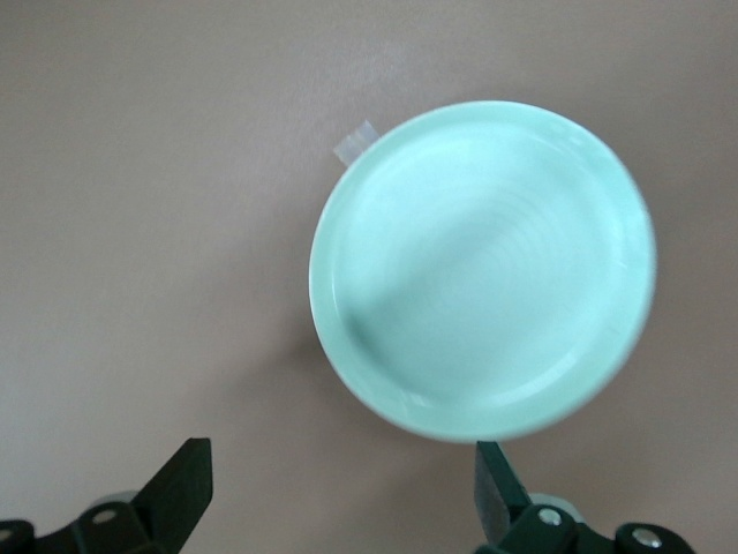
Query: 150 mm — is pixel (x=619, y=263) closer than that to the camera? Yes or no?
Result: No.
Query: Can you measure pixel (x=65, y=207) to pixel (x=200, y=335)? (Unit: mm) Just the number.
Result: 100
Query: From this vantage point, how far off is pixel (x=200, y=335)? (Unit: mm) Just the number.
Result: 259
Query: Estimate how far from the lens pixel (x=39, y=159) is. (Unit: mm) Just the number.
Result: 234
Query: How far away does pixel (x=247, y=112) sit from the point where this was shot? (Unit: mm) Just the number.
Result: 231
